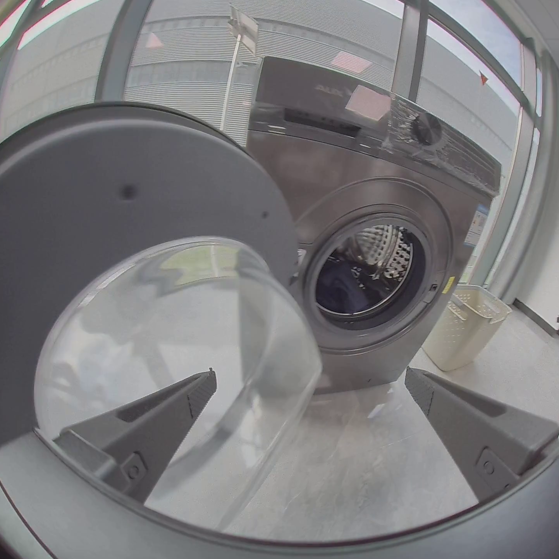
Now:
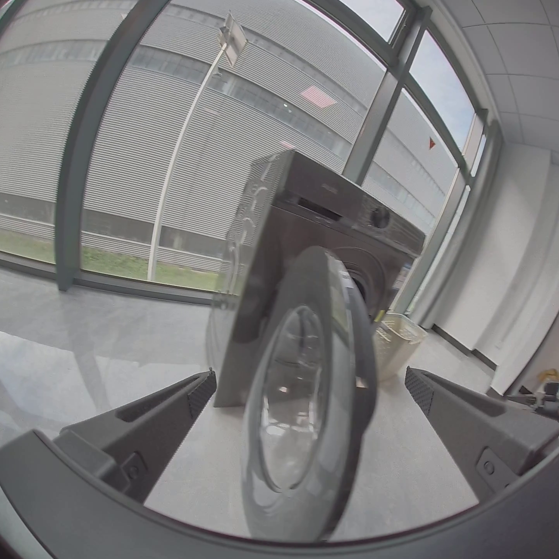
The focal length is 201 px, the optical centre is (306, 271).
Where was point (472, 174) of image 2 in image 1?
[538, 113]
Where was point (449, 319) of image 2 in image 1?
[533, 292]
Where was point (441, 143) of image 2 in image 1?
[493, 78]
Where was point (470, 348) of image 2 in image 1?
[555, 327]
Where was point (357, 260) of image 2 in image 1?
[403, 199]
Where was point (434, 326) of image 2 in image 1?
[515, 301]
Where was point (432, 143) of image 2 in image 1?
[484, 79]
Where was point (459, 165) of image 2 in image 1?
[521, 103]
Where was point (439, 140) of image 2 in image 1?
[490, 74]
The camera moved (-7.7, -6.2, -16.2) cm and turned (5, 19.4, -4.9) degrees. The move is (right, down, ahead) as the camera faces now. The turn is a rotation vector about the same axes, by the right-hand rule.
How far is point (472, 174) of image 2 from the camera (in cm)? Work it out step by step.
Match in image 1: (538, 113)
Lens distortion: too large to triangulate
Depth ≈ 178.9 cm
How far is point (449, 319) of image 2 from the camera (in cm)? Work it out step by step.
Match in image 1: (533, 292)
Lens distortion: too large to triangulate
Depth ≈ 222.1 cm
